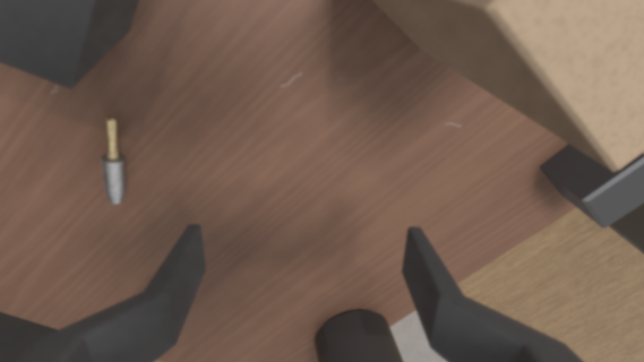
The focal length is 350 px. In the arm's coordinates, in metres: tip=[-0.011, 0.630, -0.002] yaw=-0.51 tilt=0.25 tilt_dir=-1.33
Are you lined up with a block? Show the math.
Block: pixel (601, 184)
Going straight down, the gripper lands at: (283, 160)
Gap right in the image: about 0.144 m
Gap up in the image: about -0.010 m
Image right, in the arm's axes = (cos(yaw), sin(yaw)) = (cos(-0.51), sin(-0.51)) = (0.873, -0.488)
Image up, in the arm's axes = (-sin(yaw), cos(yaw)) = (0.488, 0.873)
Move = gap right * image right + gap up * image up = 0.144 * (0.873, -0.488) + (-0.010) * (0.488, 0.873) = (0.121, -0.079) m
Target = tip + move = (-0.011, 0.630) + (0.121, -0.079) = (0.110, 0.551) m
Length of the move = sqrt(0.121^2 + (-0.079)^2) = 0.145 m
Lined up (within 0.02 m)? 0.145 >= 0.02, so no
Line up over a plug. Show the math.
Plug: pixel (113, 164)
Going straight down, the gripper lands at: (283, 160)
Gap right in the image: about -0.068 m
Gap up in the image: about 0.010 m
Image right, in the arm's axes = (cos(yaw), sin(yaw)) = (cos(-0.51), sin(-0.51)) = (0.873, -0.488)
Image up, in the arm's axes = (-sin(yaw), cos(yaw)) = (0.488, 0.873)
Move = gap right * image right + gap up * image up = -0.068 * (0.873, -0.488) + 0.010 * (0.488, 0.873) = (-0.054, 0.042) m
Target = tip + move = (-0.011, 0.630) + (-0.054, 0.042) = (-0.065, 0.672) m
Length of the move = sqrt((-0.054)^2 + 0.042^2) = 0.068 m
Lined up before moving (within 0.02 m)? 0.068 >= 0.02, so no
